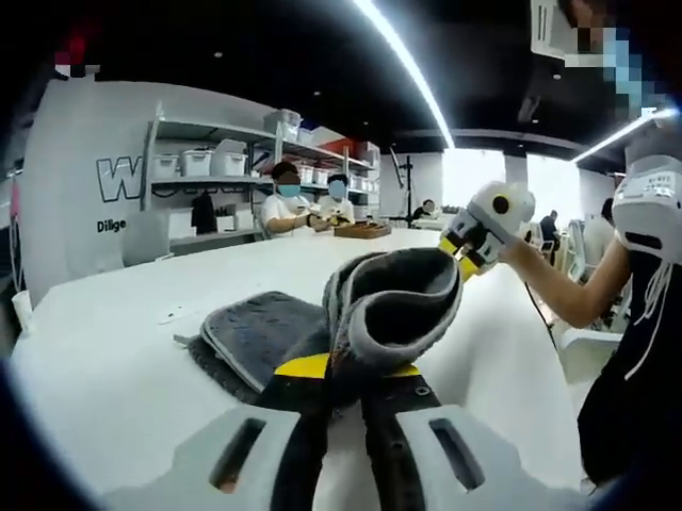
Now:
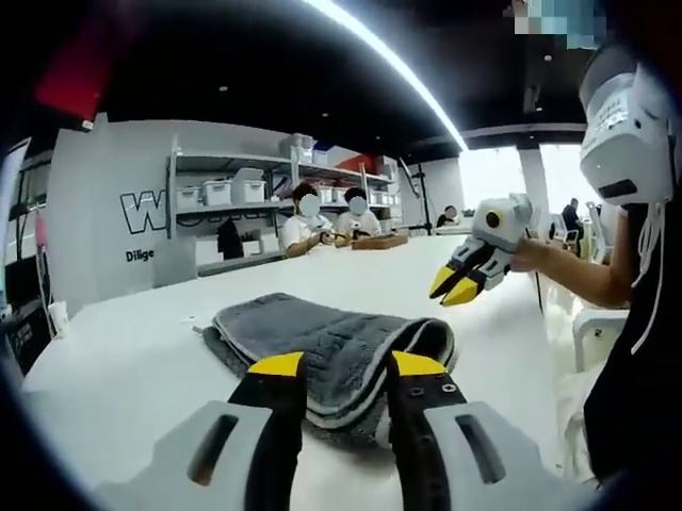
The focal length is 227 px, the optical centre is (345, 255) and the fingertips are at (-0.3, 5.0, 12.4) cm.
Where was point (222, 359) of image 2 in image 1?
[216, 379]
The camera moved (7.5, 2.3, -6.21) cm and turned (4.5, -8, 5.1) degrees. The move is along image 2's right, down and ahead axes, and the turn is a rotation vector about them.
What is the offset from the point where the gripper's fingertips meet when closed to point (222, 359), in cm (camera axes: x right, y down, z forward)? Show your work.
In image 1: (216, 379)
Lens distortion: too large to triangulate
Depth ≈ 24.0 cm
Right of the camera ≈ -16.0 cm
Down from the camera ≈ 13.5 cm
Offset = (right, down, depth) − fingertips = (-16.0, 13.5, 24.0) − (-0.3, 5.0, 12.4) = (-15.7, 8.5, 11.6) cm
Between the fingers? no
